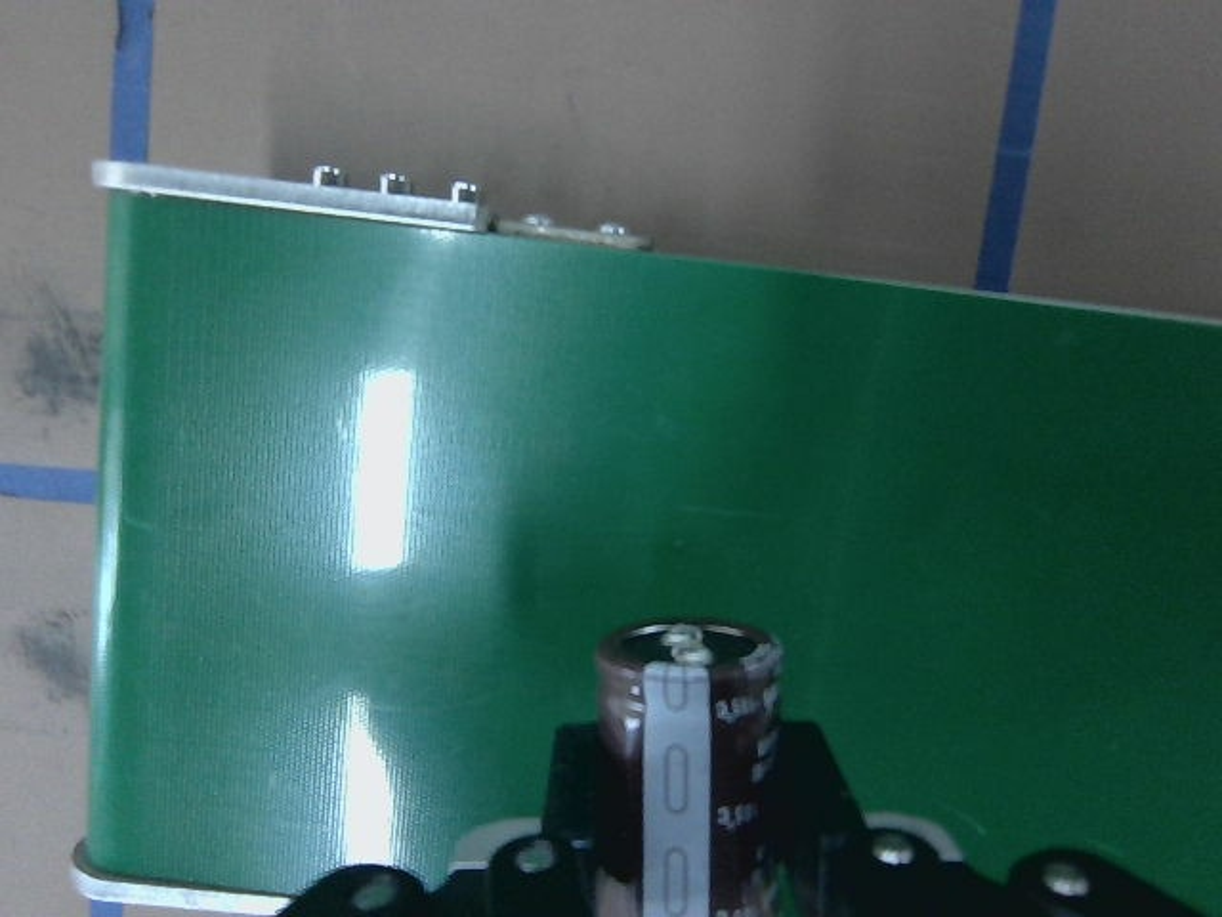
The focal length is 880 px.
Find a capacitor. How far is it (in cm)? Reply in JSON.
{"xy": [690, 688], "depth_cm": 12.9}
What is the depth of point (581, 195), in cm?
25.0
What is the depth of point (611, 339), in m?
0.187
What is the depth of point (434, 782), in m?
0.200
